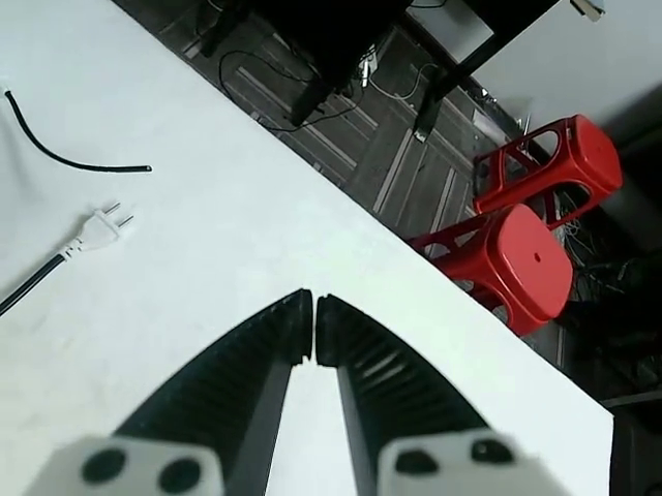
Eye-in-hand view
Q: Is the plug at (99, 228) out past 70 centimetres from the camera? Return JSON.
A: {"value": false}
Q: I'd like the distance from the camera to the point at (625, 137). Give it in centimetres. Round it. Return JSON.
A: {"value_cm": 216}
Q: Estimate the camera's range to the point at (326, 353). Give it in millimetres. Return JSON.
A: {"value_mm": 116}
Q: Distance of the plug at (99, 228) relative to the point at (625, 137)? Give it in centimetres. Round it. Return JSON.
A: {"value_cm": 243}
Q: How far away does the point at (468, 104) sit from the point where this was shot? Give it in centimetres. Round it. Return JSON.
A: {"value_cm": 228}
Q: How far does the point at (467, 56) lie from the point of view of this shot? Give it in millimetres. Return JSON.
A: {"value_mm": 2168}
